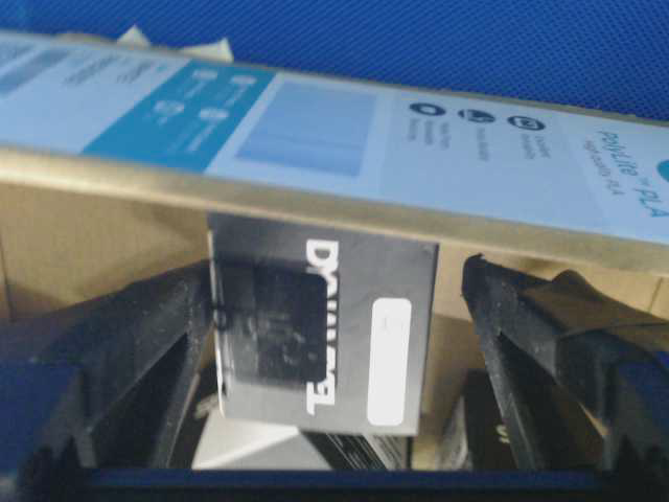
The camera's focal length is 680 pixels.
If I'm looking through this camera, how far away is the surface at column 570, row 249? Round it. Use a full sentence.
The camera's distance to the surface at column 570, row 249 comes out to 4 in.
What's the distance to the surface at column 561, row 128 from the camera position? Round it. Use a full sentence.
Judging by eye, the surface at column 561, row 128 is 6 in from the camera.
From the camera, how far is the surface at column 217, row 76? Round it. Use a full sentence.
Seen from the camera, the surface at column 217, row 76 lies at a depth of 6 in.
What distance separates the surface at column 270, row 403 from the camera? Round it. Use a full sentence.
Relative to the camera, the surface at column 270, row 403 sits at a depth of 6 in.
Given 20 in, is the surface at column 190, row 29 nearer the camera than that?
yes
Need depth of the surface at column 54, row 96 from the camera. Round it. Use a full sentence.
The z-distance from the camera to the surface at column 54, row 96 is 5 in.
